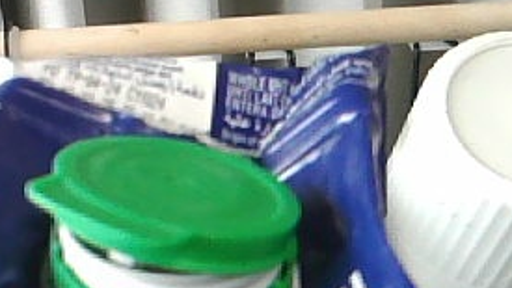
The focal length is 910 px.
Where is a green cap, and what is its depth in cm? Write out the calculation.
Position in the image: (175, 203)
Endpoints: (26, 186), (296, 219)
Span in pixels = sqrt((296 - 26)**2 + (219 - 186)**2) = 272 px
Physical span ~ 3.1 cm
Distance from the camera = focal length * physical span / span in pixels = 910 * 3.1 / 272 = 10.4 cm
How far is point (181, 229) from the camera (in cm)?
9.7
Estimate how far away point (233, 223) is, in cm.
10.1
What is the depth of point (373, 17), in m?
0.35
